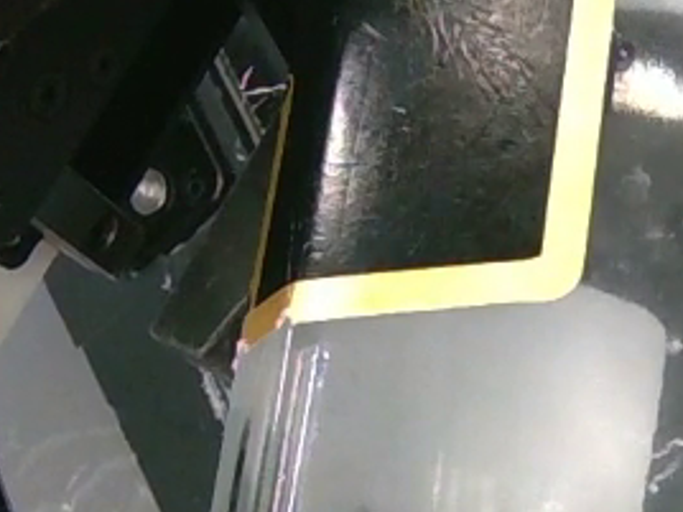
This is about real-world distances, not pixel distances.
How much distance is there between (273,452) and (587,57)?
46mm

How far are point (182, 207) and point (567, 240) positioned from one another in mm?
432

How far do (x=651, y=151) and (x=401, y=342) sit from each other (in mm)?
28

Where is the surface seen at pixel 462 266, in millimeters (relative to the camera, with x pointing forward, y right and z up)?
(102, 11, -1)

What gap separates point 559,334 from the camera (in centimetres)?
9.7

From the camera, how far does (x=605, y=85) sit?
10.2cm

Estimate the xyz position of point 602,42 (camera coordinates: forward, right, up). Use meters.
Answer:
(0.103, 0.024, 0.020)

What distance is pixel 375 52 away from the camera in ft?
0.373

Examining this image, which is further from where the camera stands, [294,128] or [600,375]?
[294,128]

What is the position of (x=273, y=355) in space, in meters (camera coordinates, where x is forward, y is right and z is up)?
(0.108, -0.006, -0.009)

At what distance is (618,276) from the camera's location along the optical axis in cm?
9.6

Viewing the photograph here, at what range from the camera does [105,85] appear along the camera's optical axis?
0.155m

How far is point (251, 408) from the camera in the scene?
4.30 inches

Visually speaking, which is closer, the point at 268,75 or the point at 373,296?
the point at 373,296

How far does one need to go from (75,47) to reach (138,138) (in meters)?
0.040

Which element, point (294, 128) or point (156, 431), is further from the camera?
point (156, 431)

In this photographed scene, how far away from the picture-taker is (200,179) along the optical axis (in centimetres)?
51.7

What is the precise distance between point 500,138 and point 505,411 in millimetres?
26

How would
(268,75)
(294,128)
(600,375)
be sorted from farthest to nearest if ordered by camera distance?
(268,75) → (294,128) → (600,375)

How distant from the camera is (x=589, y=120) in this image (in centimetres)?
10.1

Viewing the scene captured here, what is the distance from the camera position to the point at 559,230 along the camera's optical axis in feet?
0.326

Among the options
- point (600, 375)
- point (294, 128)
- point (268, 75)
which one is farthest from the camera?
point (268, 75)

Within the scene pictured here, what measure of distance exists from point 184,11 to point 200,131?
0.344m
